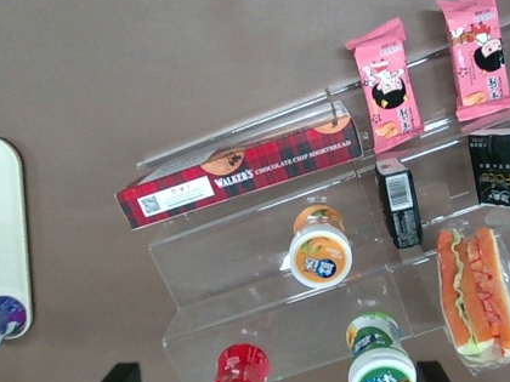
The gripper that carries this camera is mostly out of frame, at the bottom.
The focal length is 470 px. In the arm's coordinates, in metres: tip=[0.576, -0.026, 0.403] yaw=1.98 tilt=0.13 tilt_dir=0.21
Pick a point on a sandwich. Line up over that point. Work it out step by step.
Sandwich: at (481, 320)
Going straight down, the gripper lands at: (314, 161)
Error right in the image ≈ 0.125 m
Error up in the image ≈ -0.078 m
Image right, in the arm's axes = (cos(yaw), sin(yaw)) = (cos(1.98), sin(1.98)) = (-0.398, 0.917)
Image up, in the arm's axes = (-sin(yaw), cos(yaw)) = (-0.917, -0.398)
Move = error right * image right + error up * image up = 0.125 * (-0.398, 0.917) + (-0.078) * (-0.917, -0.398) = (0.022, 0.146) m
Goal = tip + move = (0.576, -0.026) + (0.022, 0.146) = (0.598, 0.120) m
Distance to move = sqrt(0.022^2 + 0.146^2) = 0.148 m
Lined up before the move (within 0.02 m)? 0.148 >= 0.02, so no
